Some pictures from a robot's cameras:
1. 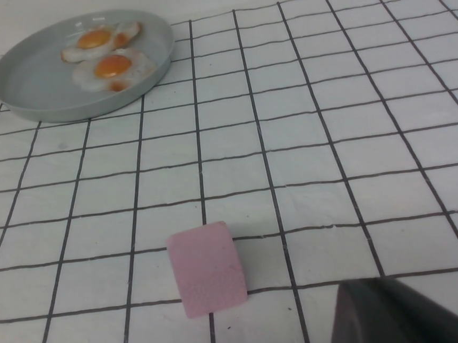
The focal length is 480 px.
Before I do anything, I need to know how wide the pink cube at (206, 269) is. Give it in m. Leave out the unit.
0.035
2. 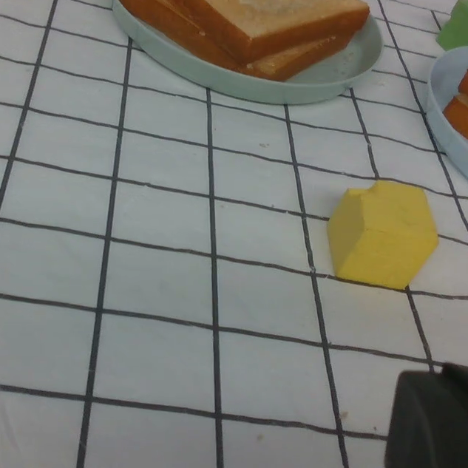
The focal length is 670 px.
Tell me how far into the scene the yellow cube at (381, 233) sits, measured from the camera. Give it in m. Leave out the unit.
0.284
